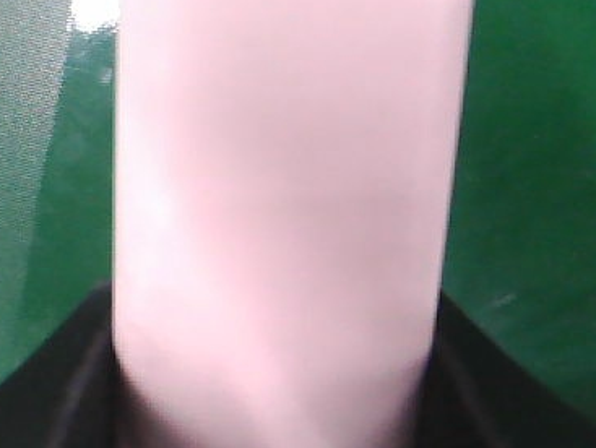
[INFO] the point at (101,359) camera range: 9.5 centimetres.
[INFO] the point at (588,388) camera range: 29.5 centimetres.
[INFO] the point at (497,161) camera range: 27.5 centimetres.
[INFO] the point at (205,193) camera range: 9.2 centimetres.
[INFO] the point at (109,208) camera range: 28.0 centimetres.
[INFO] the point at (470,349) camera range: 9.8 centimetres.
